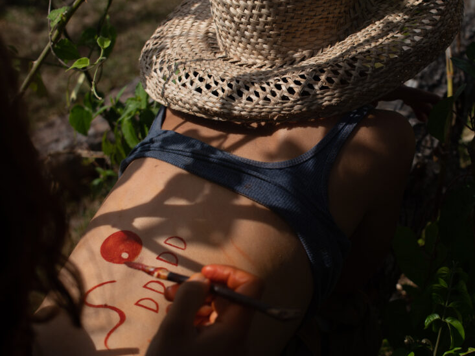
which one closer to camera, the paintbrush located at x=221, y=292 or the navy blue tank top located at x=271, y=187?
Pretty sure it's the paintbrush.
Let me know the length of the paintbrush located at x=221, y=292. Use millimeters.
Looks like 169 millimeters.
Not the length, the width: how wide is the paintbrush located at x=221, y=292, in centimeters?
That'd be about 0.9 centimeters.
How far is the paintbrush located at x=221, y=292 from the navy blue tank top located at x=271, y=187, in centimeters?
Estimated: 19.8 centimeters.
